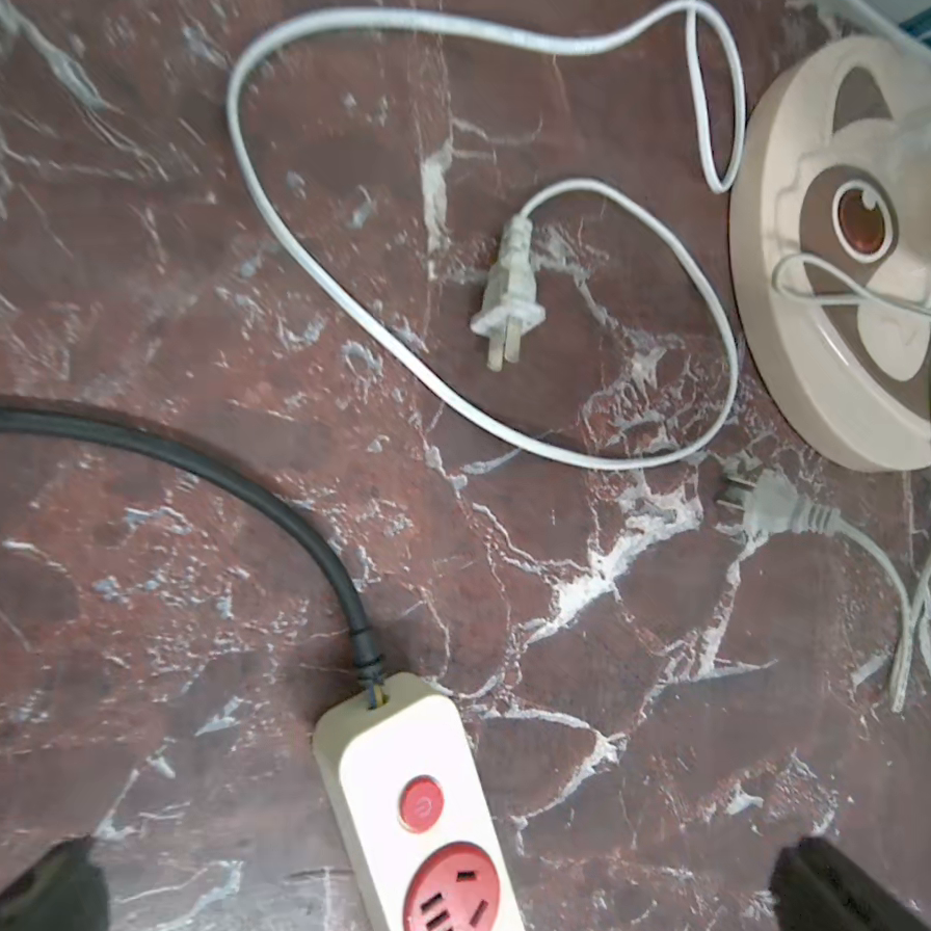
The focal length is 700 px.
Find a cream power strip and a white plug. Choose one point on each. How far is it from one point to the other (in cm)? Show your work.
Cream power strip: pixel (394, 753), depth ≈ 23.1 cm
White plug: pixel (512, 312), depth ≈ 26.0 cm
Gap across the image ≈ 14.9 cm
Depth gap = 26.0 − 23.1 = 2.9 cm
Distance = √(gap across the image² + depth gap²) = √(14.9² + 2.9²) = 15.2 cm
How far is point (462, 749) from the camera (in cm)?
24.2
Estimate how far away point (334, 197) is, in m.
0.255
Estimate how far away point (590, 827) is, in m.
0.301
